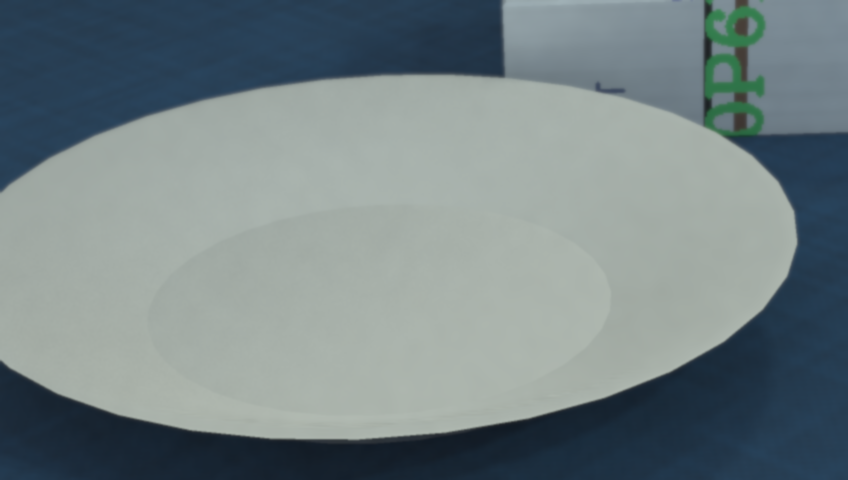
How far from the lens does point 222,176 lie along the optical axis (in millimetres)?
493

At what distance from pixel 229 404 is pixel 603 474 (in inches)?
2.69

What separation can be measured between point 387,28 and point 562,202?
0.449ft

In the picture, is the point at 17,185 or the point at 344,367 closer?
the point at 344,367

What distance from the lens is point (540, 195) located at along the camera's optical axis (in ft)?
1.591

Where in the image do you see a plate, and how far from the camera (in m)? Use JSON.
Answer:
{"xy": [383, 257], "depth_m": 0.469}

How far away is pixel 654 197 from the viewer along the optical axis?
46.9 cm

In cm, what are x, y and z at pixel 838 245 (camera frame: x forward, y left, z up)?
(47.3, -8.6, -0.1)

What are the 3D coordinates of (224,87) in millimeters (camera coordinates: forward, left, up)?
(570, 50, 38)

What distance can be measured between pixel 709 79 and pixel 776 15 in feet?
0.069

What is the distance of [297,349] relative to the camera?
0.434 metres

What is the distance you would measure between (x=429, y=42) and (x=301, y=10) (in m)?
0.045

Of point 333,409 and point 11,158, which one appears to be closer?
point 333,409

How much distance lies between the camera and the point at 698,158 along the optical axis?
472mm

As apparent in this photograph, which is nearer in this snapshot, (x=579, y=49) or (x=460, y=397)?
(x=460, y=397)

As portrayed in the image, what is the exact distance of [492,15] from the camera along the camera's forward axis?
608mm

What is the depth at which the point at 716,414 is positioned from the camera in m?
0.413

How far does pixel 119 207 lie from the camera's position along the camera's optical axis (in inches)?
18.78
